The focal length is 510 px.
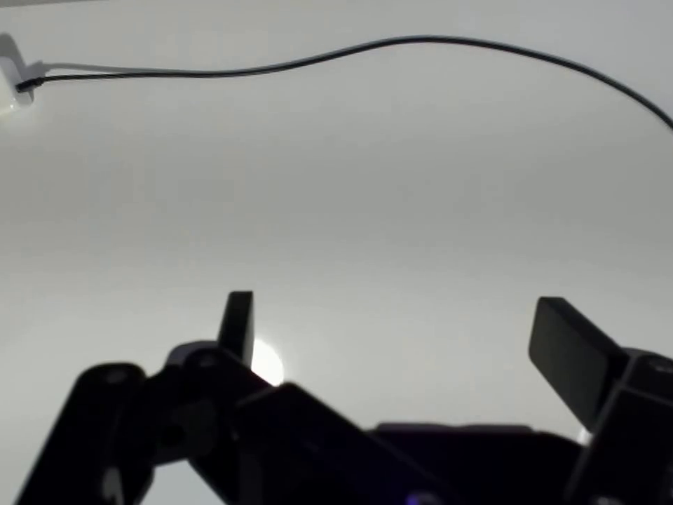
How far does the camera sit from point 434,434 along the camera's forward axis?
97 mm

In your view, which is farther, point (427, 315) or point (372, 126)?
point (427, 315)

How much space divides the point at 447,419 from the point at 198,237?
322 millimetres

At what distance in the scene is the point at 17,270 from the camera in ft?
1.58

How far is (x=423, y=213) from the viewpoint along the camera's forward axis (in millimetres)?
481

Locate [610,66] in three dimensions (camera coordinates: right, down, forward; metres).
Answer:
(0.229, -0.156, 0.449)

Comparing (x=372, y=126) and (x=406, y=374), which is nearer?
(x=372, y=126)

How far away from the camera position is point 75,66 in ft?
1.41

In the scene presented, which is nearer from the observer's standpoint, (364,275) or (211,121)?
(211,121)

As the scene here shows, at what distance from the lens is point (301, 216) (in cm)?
47.7

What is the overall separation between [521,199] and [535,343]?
344 millimetres

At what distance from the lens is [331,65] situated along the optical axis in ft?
1.44

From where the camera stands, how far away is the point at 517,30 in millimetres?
437

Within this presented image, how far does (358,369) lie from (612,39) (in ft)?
1.22

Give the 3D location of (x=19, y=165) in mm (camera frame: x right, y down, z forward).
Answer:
(-288, -79, 451)

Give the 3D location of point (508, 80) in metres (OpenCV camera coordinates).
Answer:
(0.145, -0.146, 0.448)

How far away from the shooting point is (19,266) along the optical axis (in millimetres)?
481

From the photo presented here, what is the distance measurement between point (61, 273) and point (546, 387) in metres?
0.50

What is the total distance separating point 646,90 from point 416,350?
0.31m

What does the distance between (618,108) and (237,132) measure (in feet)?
1.08

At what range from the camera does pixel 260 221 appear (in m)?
0.48
